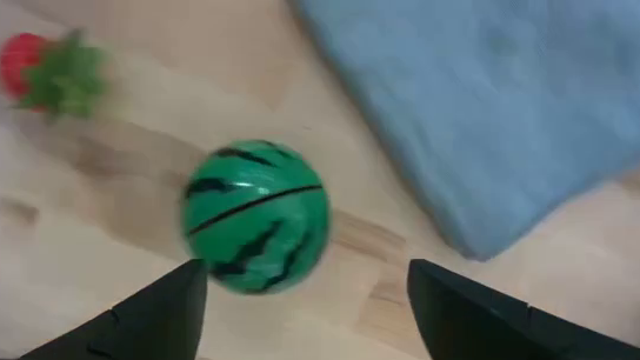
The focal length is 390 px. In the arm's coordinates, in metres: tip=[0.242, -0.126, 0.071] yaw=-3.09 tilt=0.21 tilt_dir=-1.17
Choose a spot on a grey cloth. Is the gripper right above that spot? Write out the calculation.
Grey cloth: pixel (495, 95)
Spot straight below the gripper: (318, 247)
Error right in the image ≈ 0.078 m
Error up in the image ≈ 0.059 m
Image right, in the arm's axes = (cos(yaw), sin(yaw)) = (cos(-3.09), sin(-3.09)) = (-0.999, -0.052)
Image up, in the arm's axes = (-sin(yaw), cos(yaw)) = (0.052, -0.999)
Move = error right × image right + error up × image up = 0.078 × (-0.999, -0.052) + 0.059 × (0.052, -0.999) = (-0.075, -0.063) m
New position = tip + move = (0.242, -0.126) + (-0.075, -0.063) = (0.167, -0.189) m
Length of the move = √((-0.075)² + (-0.063)²) = 0.098 m
Lined up (within 0.02 m)? 0.098 ≥ 0.02, so no
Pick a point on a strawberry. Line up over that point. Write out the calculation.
Strawberry: pixel (47, 65)
Spot straight below the gripper: (318, 247)
Error right in the image ≈ -0.111 m
Error up in the image ≈ 0.069 m
Image right, in the arm's axes = (cos(yaw), sin(yaw)) = (cos(-3.09), sin(-3.09)) = (-0.999, -0.052)
Image up, in the arm's axes = (-sin(yaw), cos(yaw)) = (0.052, -0.999)
Move = error right × image right + error up × image up = -0.111 × (-0.999, -0.052) + 0.069 × (0.052, -0.999) = (0.114, -0.063) m
New position = tip + move = (0.242, -0.126) + (0.114, -0.063) = (0.356, -0.189) m
Length of the move = √(0.114² + (-0.063)²) = 0.130 m
Lined up to begin with (within 0.02 m)? 0.130 ≥ 0.02, so no
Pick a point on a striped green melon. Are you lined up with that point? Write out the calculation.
Striped green melon: pixel (258, 217)
Spot straight below the gripper: (318, 247)
Error right in the image ≈ -0.021 m
Error up in the image ≈ 0.012 m
Image right, in the arm's axes = (cos(yaw), sin(yaw)) = (cos(-3.09), sin(-3.09)) = (-0.999, -0.052)
Image up, in the arm's axes = (-sin(yaw), cos(yaw)) = (0.052, -0.999)
Move = error right × image right + error up × image up = -0.021 × (-0.999, -0.052) + 0.012 × (0.052, -0.999) = (0.022, -0.011) m
New position = tip + move = (0.242, -0.126) + (0.022, -0.011) = (0.264, -0.137) m
Length of the move = √(0.022² + (-0.011)²) = 0.025 m
Lined up (within 0.02 m)? 0.025 ≥ 0.02, so no
